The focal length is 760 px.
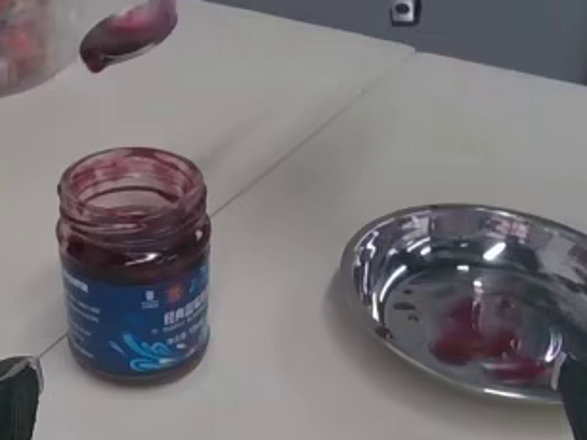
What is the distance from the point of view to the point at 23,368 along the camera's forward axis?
9.4 centimetres

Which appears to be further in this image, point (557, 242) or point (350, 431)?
point (557, 242)

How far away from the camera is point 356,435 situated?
27.8cm

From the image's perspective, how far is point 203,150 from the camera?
473mm

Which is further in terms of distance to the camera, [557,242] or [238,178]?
[238,178]

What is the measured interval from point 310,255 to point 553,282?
0.377 feet

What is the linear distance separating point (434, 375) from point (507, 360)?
5.2 cm

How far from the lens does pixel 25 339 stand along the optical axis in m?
0.308

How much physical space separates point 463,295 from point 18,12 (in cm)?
35.5

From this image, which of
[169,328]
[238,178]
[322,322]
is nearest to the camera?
[169,328]

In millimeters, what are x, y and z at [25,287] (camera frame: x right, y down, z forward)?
(-123, 31, 338)

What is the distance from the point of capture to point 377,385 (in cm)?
30.3

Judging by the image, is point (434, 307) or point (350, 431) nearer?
point (350, 431)

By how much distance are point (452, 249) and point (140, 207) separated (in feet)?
0.535

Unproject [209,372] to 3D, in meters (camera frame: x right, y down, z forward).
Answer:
(-0.034, 0.062, 0.301)

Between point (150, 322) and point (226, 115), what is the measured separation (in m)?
0.272

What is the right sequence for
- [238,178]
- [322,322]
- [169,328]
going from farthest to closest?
[238,178] > [322,322] > [169,328]

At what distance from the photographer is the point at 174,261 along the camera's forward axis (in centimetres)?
26.5

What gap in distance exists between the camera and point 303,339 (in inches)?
12.75

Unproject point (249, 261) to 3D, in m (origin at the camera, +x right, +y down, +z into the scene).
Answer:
(-0.022, 0.021, 0.372)

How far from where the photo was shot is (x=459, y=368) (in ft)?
1.020

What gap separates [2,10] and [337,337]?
13.27 inches

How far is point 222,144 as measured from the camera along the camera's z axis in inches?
19.02
